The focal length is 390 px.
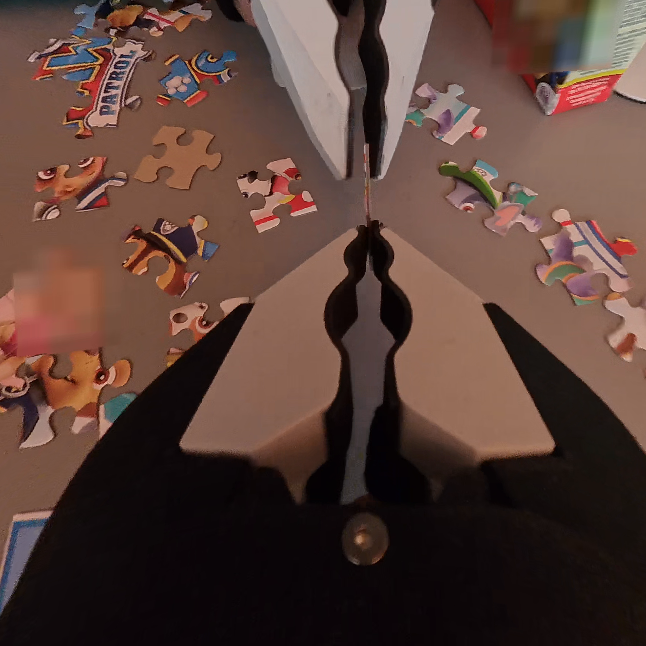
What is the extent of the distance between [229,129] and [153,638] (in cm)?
23.6

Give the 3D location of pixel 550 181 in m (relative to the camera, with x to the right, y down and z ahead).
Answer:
(0.126, -0.079, 0.194)

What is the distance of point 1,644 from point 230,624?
0.026 metres

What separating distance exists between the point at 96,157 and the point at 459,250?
21.3cm

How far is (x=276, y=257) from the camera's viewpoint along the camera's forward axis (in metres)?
0.204

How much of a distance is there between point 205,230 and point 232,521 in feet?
0.592

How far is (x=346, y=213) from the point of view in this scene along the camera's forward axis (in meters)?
0.205

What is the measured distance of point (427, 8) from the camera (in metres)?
0.123

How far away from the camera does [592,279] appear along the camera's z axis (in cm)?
17.9

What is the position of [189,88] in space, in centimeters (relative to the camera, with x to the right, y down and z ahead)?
(-8.3, -15.1, 24.0)

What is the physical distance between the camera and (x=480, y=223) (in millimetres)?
194

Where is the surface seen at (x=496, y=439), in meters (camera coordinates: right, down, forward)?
(0.029, 0.019, 0.066)

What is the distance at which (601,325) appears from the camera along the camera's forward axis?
0.173m

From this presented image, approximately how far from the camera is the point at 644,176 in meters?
0.187

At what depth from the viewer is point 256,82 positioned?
23.6 centimetres

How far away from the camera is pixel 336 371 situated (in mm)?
79

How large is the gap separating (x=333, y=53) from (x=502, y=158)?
0.424 feet
